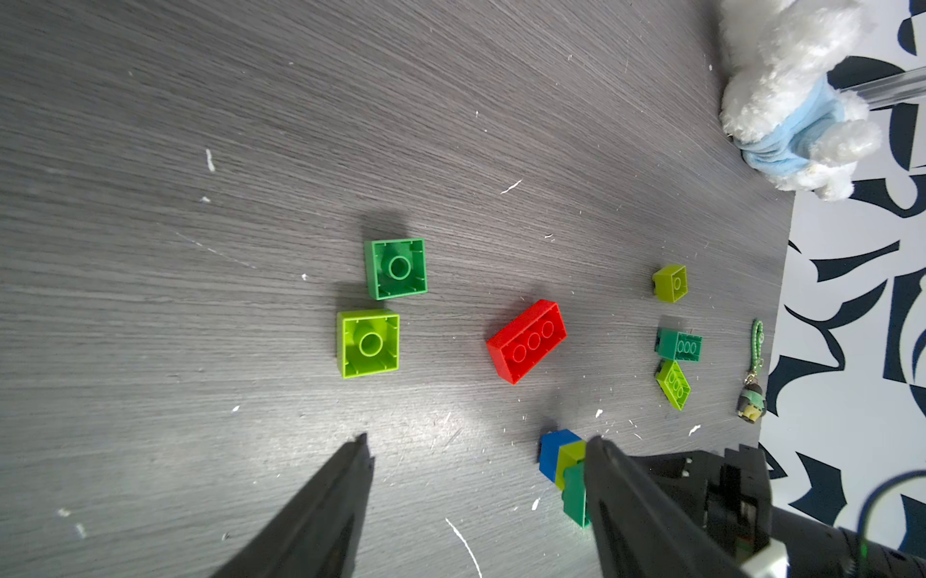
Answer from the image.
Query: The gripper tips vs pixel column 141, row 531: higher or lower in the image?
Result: higher
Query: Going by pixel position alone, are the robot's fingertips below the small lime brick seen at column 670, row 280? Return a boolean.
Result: true
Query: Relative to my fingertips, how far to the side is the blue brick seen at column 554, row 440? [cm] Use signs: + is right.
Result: 7.4
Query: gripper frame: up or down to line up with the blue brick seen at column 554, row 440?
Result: down
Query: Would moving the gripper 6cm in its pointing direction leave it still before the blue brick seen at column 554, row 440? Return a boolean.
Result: true
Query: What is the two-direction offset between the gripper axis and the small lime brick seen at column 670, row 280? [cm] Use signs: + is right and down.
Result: [21.9, 7.4]
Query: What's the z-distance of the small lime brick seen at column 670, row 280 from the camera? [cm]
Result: 35.5
